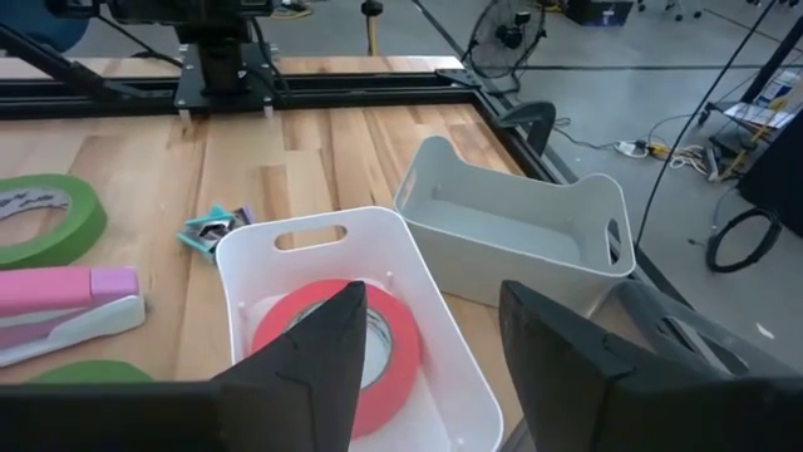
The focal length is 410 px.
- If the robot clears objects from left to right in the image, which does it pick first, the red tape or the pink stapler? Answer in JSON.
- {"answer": "the pink stapler"}
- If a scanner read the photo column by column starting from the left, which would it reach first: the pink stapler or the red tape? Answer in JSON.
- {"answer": "the pink stapler"}
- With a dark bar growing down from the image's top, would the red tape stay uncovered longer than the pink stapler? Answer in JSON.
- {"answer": "yes"}
